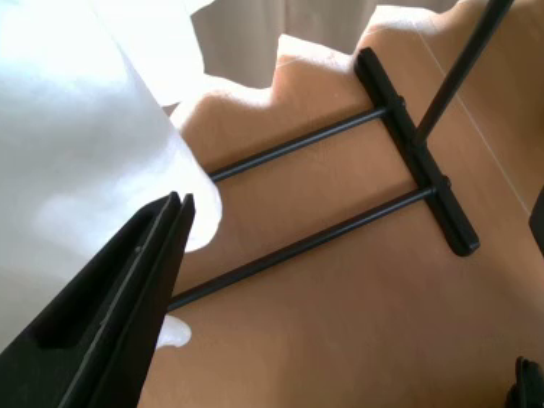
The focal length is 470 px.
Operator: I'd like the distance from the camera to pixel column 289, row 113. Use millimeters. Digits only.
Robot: 847
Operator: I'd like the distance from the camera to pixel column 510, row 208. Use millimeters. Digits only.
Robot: 767
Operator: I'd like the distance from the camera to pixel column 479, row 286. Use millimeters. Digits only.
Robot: 729
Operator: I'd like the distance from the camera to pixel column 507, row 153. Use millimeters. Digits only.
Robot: 801
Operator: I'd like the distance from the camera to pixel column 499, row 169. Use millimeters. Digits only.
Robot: 791
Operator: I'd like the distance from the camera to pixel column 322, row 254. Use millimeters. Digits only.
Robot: 760
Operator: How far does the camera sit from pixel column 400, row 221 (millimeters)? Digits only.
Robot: 771
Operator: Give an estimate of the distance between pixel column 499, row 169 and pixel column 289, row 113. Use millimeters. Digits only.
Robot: 384
